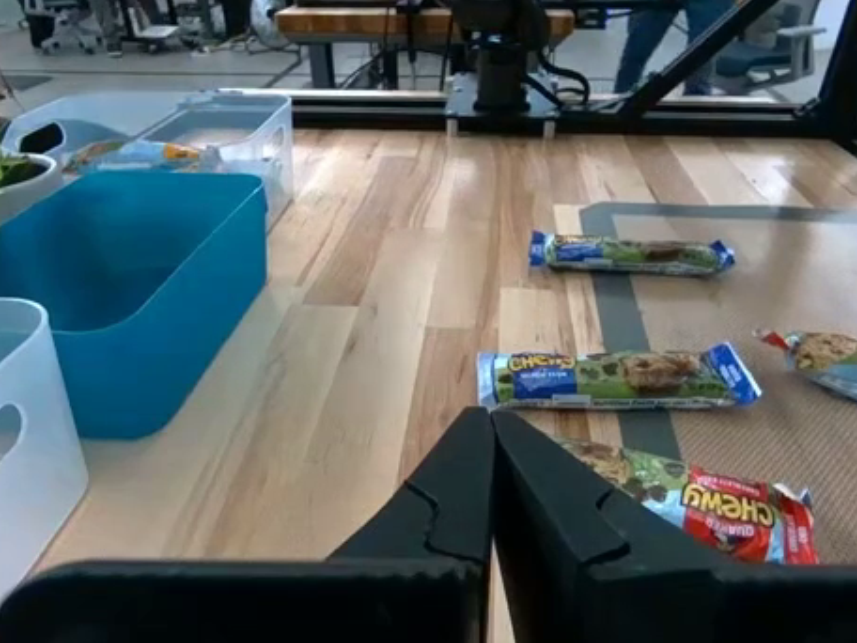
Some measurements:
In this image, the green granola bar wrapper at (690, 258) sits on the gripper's right.
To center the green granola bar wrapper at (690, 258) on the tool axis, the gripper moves 6.3 in to the right and 1.4 in down.
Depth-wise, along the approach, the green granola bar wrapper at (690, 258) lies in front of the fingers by 12.4 in.
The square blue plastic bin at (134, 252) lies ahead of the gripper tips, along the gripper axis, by 12.8 in.
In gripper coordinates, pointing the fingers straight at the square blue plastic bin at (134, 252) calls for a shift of 9.0 in to the left and 1.3 in down.
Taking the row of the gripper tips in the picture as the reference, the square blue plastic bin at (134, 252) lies above it.
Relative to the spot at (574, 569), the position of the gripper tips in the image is higher.
